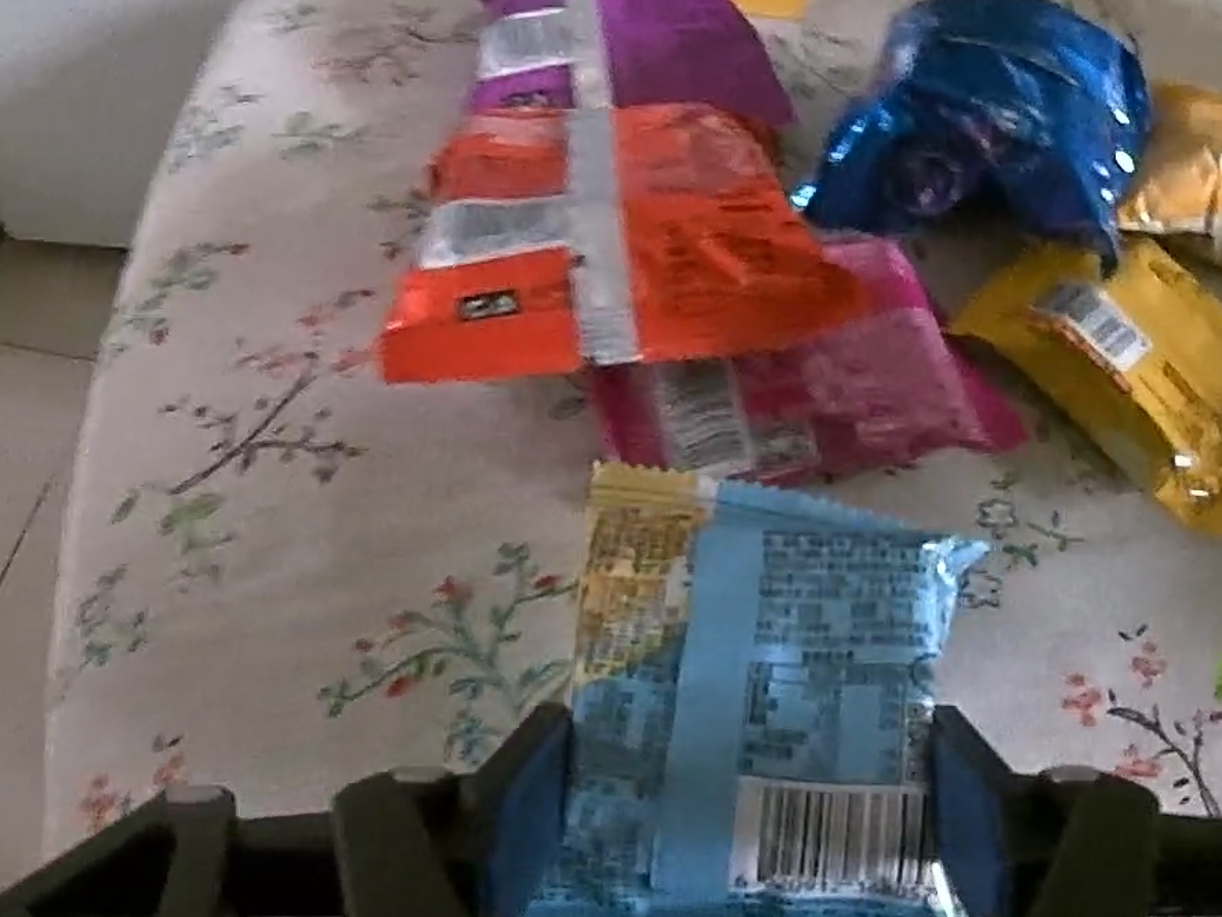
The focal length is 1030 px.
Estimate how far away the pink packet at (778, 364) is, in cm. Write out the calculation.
True size ≈ 7.7 cm
Opposite edges: (590, 394), (945, 339)
Size in the image = √((945 - 590)² + (394 - 339)²) = 359 px
Depth = focal length × true size / size in the image = 1030 × 7.7 / 359 = 22.1 cm
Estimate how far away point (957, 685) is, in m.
0.20
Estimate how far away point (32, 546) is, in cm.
51.0
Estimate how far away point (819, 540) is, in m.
0.14
